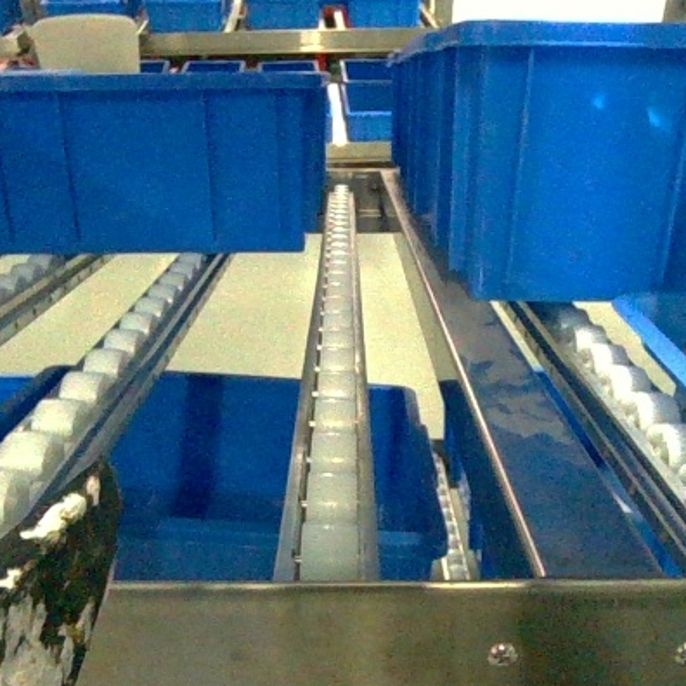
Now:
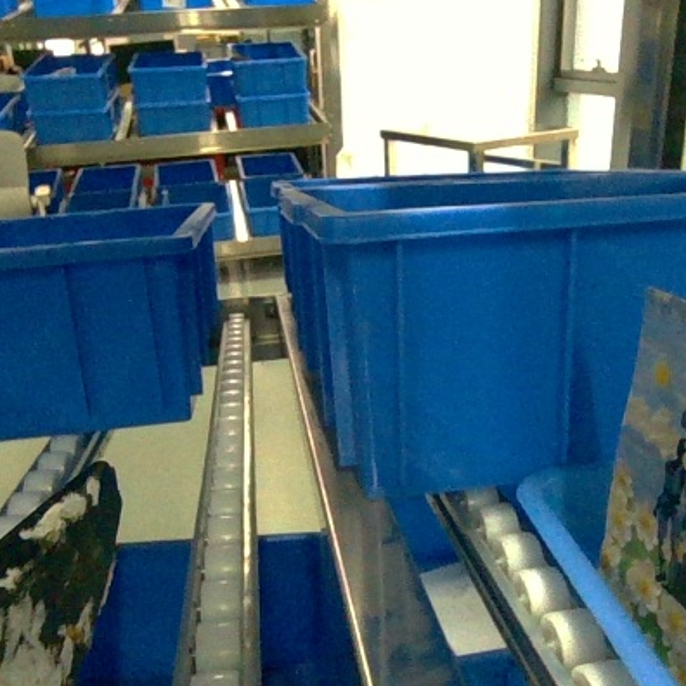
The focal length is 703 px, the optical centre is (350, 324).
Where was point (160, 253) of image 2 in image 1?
[290, 86]
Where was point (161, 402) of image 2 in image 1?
[280, 229]
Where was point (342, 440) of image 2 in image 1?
[453, 246]
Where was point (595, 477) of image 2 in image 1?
[684, 300]
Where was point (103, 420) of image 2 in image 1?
[225, 242]
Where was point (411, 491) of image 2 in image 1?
[513, 295]
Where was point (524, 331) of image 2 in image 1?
[638, 151]
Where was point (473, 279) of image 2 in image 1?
[598, 94]
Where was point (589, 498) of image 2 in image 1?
[679, 319]
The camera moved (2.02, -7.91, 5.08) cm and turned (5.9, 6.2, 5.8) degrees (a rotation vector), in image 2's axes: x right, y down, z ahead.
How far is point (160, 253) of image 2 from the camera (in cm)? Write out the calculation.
In image 1: (290, 86)
Lens distortion: small
With the camera's turn undone = (290, 86) rotated by (-5.9, -6.2, -5.8) degrees = (195, 172)
Parallax in y = 172 - 253 = -81 px
Pixels from centre = 172 - 324 = -152 px
Depth = (focal length × move down - pixels from centre × move ahead) / parallax = (703 × (-7.91) - (-152) × 5.08) / (-81) = (-5560.73 - (-772.16)) / (-81) = -4788.57 / (-81) = 59.1 cm
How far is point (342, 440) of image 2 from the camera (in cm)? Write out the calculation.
In image 1: (453, 246)
Lens distortion: small
With the camera's turn undone = (453, 246) rotated by (-5.9, -6.2, -5.8) degrees = (371, 313)
Parallax in y = 313 - 440 = -127 px
Pixels from centre = 313 - 324 = -11 px
Depth = (focal length × move down - pixels from centre × move ahead) / parallax = (703 × (-7.91) - (-11) × 5.08) / (-127) = (-5560.73 - (-55.88)) / (-127) = -5504.85 / (-127) = 43.3 cm
